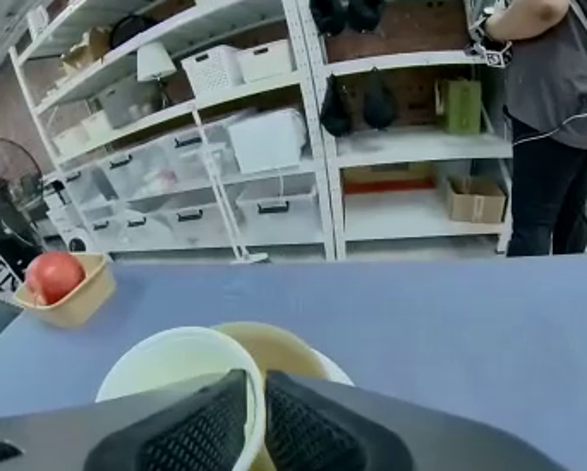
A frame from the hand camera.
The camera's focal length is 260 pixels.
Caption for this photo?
Robot gripper over a blue table in a storage room
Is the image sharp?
No, it looks somewhat soft and blurry, especially in the background.
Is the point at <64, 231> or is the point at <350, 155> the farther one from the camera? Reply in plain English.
Seen from the camera, of the point at <64, 231> and the point at <350, 155> the further one is the point at <64, 231>.
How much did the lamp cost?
Can't tell from a photo.
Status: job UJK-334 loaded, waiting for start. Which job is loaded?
UJK-334
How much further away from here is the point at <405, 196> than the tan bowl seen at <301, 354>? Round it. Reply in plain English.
The offset in depth of the point at <405, 196> relative to the tan bowl seen at <301, 354> is 151 cm.
